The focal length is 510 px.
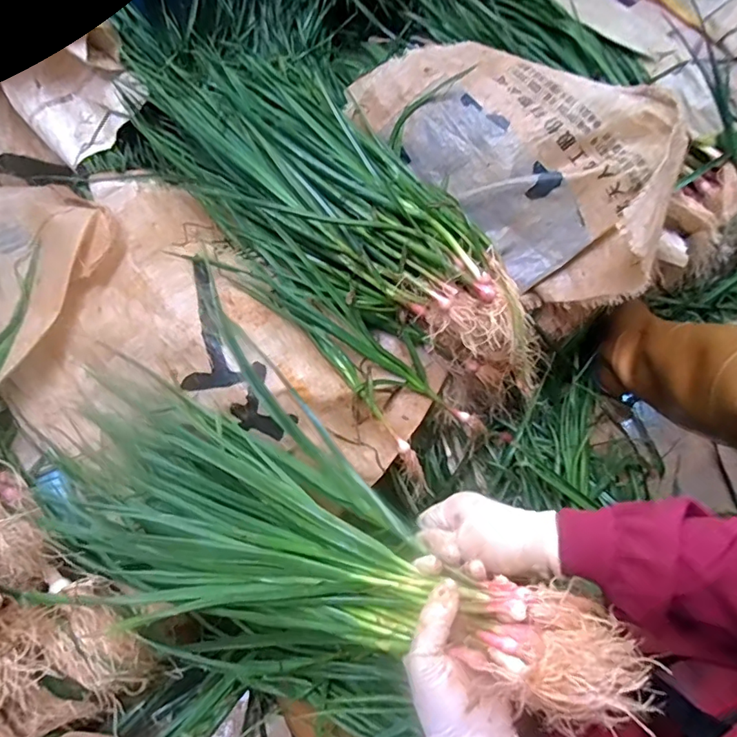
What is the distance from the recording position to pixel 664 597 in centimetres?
35.4

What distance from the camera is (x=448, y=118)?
669 millimetres

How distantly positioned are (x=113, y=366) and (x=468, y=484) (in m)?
0.494

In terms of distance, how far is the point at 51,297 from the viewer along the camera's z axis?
0.596 meters

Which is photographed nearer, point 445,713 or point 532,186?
point 445,713

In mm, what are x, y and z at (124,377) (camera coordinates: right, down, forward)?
(-279, 10, 585)

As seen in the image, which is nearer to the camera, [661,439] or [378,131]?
[378,131]

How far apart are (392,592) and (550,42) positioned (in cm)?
87.8

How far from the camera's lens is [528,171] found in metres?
0.642

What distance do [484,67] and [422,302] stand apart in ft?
1.094

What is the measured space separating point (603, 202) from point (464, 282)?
198 mm

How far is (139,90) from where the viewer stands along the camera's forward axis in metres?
0.741

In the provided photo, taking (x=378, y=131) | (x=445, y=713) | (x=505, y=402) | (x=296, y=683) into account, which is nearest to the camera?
(x=445, y=713)

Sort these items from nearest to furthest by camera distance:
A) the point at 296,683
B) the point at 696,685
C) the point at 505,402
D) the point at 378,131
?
the point at 696,685
the point at 296,683
the point at 378,131
the point at 505,402

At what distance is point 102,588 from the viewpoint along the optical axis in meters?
0.483

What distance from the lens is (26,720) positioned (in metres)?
0.527

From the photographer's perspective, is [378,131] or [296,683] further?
[378,131]

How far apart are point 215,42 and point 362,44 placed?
23.1 centimetres

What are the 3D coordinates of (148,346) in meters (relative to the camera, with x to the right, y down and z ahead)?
(-0.246, -0.024, 0.571)

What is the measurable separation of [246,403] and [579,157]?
497 mm

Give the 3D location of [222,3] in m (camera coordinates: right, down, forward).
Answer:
(-0.211, -0.527, 0.737)

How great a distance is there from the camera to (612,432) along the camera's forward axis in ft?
2.626

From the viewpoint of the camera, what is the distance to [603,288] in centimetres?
63.3
